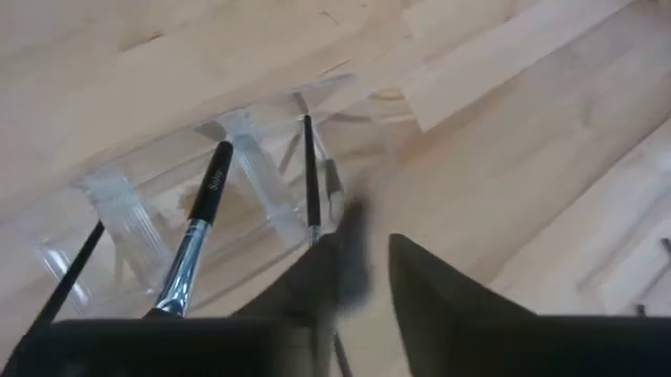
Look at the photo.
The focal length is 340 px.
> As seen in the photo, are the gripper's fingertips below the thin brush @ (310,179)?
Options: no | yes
yes
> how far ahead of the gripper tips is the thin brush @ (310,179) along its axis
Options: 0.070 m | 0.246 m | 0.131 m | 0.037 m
0.131 m
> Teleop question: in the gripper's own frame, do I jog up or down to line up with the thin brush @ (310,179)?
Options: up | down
down
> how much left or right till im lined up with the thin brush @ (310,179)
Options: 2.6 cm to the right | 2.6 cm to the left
2.6 cm to the left
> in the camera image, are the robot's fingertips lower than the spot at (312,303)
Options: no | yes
no
